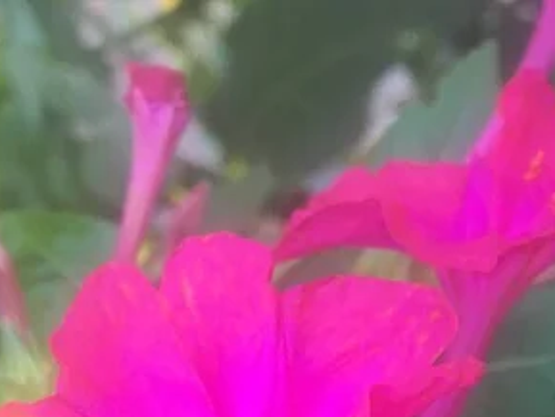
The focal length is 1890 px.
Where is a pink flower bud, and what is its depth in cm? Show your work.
Pixel: (150, 145)
Edges: (129, 260), (162, 66)
Size in the image = √((162 - 129)² + (260 - 66)²) = 197 px
Physical size ≈ 1.7 cm
Distance from the camera = focal length × physical size / size in the image = 1890 × 1.7 / 197 = 16.3 cm
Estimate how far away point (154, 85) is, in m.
0.163
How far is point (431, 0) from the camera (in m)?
0.220
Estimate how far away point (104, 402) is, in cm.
13.9
